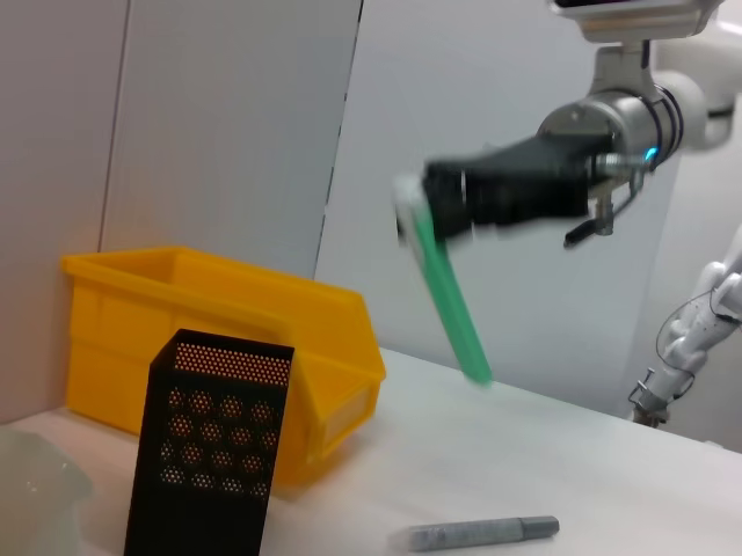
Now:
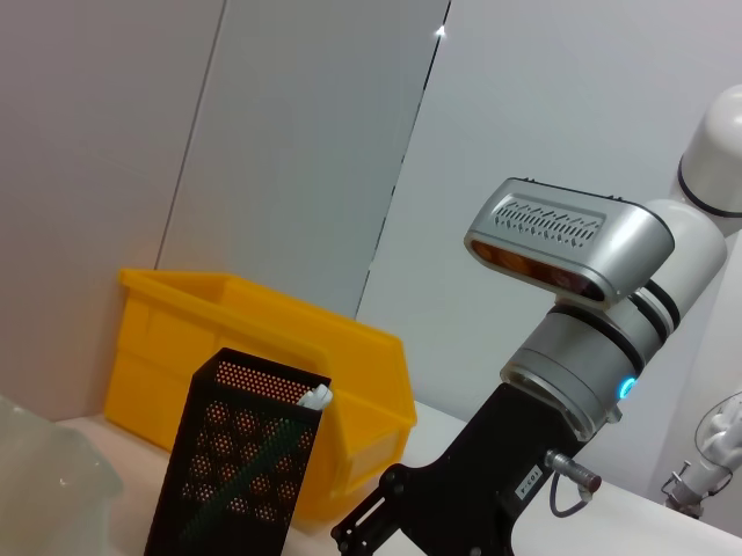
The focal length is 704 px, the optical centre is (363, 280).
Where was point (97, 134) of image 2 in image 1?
[15, 119]
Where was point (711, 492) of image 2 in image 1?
[675, 396]
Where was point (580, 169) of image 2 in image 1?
[523, 99]
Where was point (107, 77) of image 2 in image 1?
[16, 56]
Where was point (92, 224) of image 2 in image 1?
[23, 214]
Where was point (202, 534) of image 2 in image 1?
[181, 520]
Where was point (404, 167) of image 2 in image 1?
[346, 114]
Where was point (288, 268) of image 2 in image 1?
[239, 232]
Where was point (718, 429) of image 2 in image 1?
[677, 334]
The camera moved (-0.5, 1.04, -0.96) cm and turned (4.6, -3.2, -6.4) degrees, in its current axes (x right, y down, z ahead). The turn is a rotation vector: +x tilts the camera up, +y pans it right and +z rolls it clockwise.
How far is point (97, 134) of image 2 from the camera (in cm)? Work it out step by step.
Match in image 1: (15, 119)
Lens distortion: small
Without the rotation = (15, 119) rotated by (-4.6, 3.2, 6.4) degrees = (84, 147)
Shift in x = 84 − 97 = -13 px
Pixels from centre = 84 − 363 = -279 px
Depth = (focal length × move right − pixels from centre × move ahead) ÷ shift = (704 × (-0.5) − (-279) × (-0.96)) ÷ (-13) = (-352 − 267.84) ÷ (-13) = -619.84 ÷ (-13) = 47.7 cm
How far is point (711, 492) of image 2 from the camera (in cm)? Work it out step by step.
Match in image 1: (675, 396)
Lens distortion: small
Without the rotation = (675, 396) rotated by (-4.6, 3.2, 6.4) degrees = (711, 497)
Shift in y = 497 − 492 = 5 px, too small to triangulate
Depth ≈ 183.0 cm
